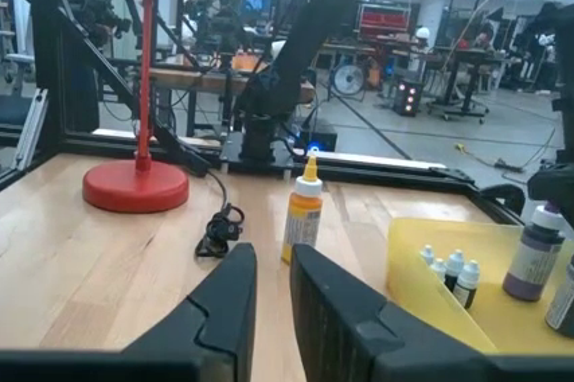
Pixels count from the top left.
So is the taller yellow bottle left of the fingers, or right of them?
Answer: right
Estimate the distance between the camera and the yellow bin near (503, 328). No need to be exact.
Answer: 40 cm
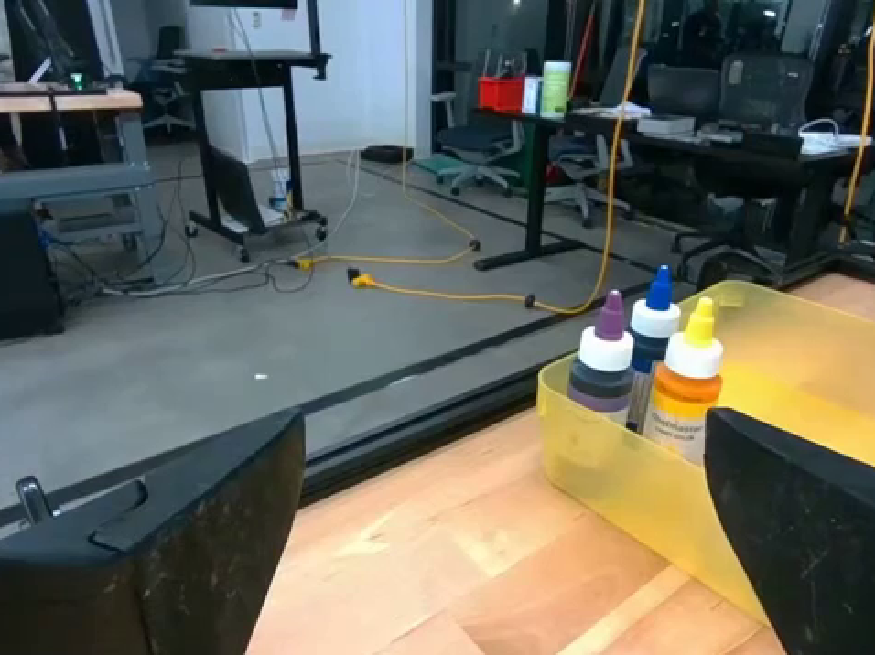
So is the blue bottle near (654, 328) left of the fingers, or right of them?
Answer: right
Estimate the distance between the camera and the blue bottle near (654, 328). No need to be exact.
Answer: 34 cm
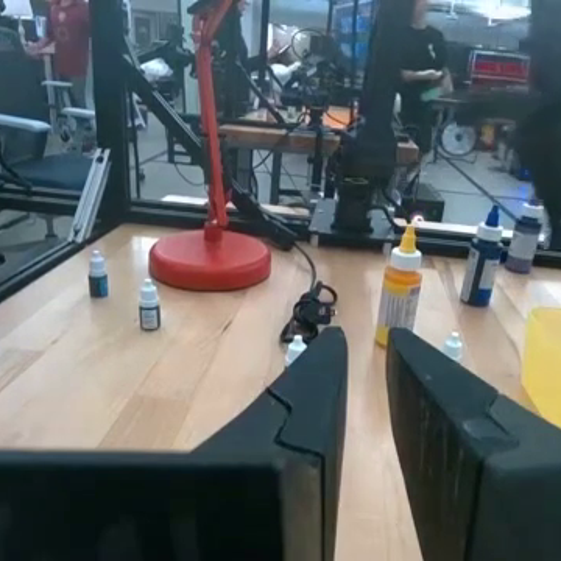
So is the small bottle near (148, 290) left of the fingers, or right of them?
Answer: left
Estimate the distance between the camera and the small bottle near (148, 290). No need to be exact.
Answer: 49 cm
